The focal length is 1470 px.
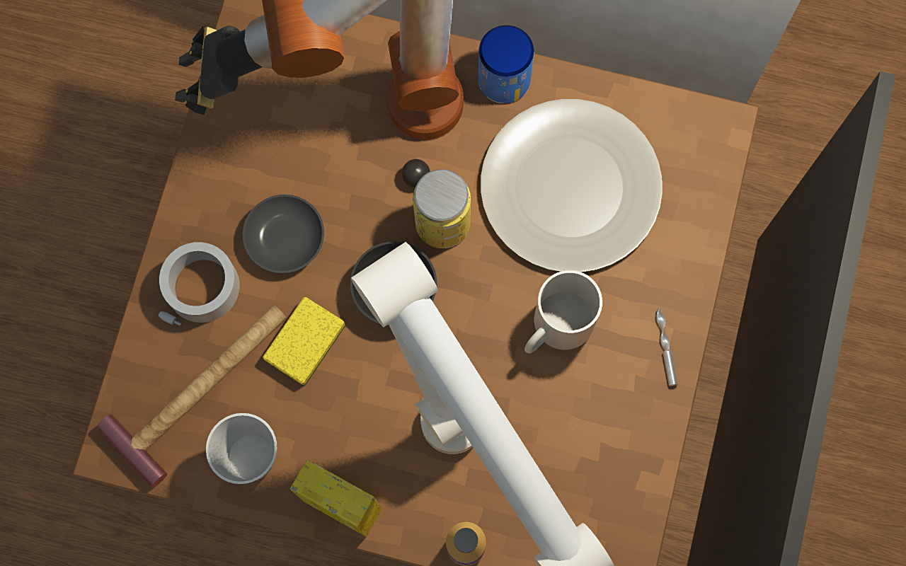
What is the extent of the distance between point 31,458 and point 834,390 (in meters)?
1.42

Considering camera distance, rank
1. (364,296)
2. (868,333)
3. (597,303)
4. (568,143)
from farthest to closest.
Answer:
(868,333) > (568,143) > (597,303) > (364,296)

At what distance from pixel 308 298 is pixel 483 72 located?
1.272 feet

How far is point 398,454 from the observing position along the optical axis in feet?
6.42

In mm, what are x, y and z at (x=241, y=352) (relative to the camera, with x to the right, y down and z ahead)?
(-283, 93, 1966)

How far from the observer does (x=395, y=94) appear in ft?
6.69

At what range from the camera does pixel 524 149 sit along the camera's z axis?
2.05 m

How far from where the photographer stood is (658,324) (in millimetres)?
1990

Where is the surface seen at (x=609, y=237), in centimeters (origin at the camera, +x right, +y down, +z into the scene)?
(21.4, -6.2, 201.5)

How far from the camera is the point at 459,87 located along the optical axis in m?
2.04

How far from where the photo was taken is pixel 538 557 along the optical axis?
1680 millimetres

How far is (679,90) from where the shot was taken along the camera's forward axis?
2075mm

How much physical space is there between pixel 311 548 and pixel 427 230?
0.83m

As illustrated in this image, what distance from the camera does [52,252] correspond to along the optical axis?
268.1 cm

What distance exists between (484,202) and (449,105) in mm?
145

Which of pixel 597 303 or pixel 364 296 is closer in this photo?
pixel 364 296
